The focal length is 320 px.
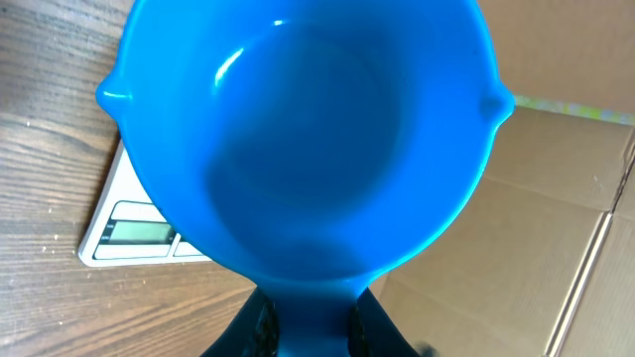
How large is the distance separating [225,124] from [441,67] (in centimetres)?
6.9

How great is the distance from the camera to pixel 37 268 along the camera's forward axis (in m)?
0.24

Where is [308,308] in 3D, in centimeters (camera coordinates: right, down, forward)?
(-0.3, 3.1, 7.7)

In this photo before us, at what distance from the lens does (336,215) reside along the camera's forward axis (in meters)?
0.11

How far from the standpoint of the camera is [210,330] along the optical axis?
0.42m

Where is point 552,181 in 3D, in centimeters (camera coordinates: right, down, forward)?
(59.4, 0.7, 81.3)

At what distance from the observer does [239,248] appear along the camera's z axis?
8.5 centimetres

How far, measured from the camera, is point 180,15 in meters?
0.09

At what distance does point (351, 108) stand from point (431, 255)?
926 mm

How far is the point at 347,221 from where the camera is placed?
103 mm

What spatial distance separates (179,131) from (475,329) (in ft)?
3.28

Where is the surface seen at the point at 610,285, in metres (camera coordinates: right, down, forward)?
(0.679, 0.247, 0.742)

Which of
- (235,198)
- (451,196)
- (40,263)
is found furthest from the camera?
(40,263)

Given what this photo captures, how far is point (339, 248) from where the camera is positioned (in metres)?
0.09

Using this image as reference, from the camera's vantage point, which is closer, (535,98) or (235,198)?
(235,198)

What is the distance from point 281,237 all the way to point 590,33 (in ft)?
2.17

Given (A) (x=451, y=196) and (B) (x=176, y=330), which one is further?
(B) (x=176, y=330)

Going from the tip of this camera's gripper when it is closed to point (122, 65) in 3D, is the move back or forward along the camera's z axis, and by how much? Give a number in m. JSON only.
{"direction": "back", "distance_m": 0.020}

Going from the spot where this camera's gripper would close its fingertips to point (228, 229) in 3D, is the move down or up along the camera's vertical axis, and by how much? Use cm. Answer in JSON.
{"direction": "up", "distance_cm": 2.0}

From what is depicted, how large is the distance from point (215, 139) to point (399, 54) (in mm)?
64

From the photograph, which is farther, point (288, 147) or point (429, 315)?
point (429, 315)

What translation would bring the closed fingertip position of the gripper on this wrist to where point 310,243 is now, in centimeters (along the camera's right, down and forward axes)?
(-0.2, -1.4, 0.1)

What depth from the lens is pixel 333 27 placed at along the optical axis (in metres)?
0.10

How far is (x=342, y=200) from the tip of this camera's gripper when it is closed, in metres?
0.03

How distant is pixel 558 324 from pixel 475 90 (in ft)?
3.18

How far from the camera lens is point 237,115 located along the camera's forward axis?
4.34 inches

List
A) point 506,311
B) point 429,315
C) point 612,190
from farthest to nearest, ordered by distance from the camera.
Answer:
point 429,315 > point 506,311 > point 612,190
